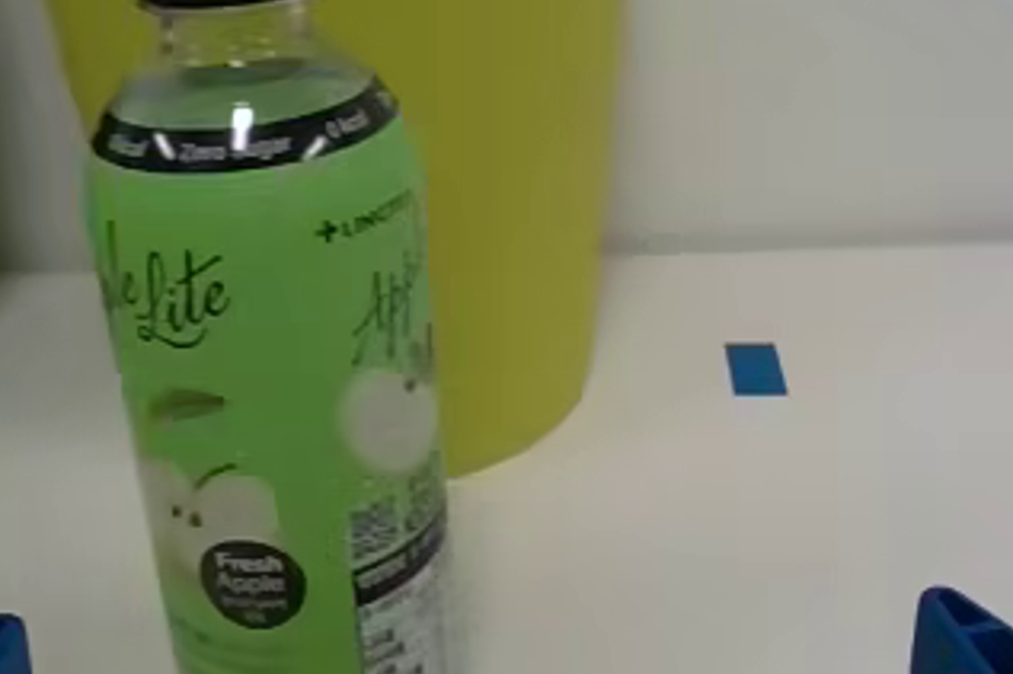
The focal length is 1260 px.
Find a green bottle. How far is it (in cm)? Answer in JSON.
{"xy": [257, 241], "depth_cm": 21.2}
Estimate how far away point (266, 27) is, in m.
0.218
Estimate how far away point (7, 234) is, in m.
0.571
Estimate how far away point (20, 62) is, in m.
0.535
